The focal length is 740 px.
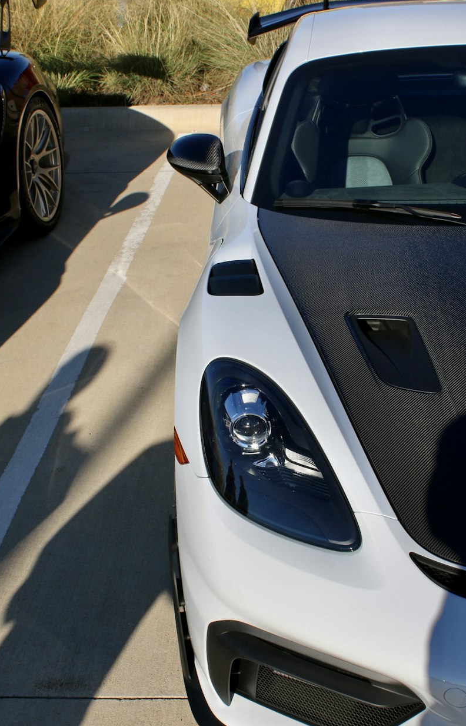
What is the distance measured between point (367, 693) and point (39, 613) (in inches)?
49.2

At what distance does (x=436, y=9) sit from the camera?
291 cm

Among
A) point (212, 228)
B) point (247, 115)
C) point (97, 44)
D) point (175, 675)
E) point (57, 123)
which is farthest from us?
point (97, 44)

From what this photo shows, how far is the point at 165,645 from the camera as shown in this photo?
2103 millimetres

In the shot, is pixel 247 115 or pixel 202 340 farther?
pixel 247 115

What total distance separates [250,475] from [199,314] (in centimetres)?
58

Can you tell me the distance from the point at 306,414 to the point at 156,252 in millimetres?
3202

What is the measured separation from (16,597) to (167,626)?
0.51 m

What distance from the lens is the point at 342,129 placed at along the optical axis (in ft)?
8.78

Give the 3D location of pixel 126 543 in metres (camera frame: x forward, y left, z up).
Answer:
(2.47, 0.36, -0.61)

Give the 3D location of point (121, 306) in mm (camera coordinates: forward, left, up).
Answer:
(4005, 605, 306)

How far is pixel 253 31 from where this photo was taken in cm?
405

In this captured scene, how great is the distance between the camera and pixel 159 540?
247 cm

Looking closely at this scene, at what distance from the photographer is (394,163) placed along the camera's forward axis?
2.62 m

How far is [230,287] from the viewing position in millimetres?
2061

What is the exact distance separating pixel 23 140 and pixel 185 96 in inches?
137

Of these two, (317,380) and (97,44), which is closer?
(317,380)

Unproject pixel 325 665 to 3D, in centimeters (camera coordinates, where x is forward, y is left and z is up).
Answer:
(136, -17, -56)

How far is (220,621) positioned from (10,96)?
11.9 feet

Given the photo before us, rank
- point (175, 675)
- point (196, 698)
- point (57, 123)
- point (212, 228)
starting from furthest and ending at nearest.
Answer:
point (57, 123), point (212, 228), point (175, 675), point (196, 698)

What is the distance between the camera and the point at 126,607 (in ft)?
7.34

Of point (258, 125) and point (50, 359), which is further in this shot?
point (50, 359)

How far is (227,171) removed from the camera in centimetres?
317
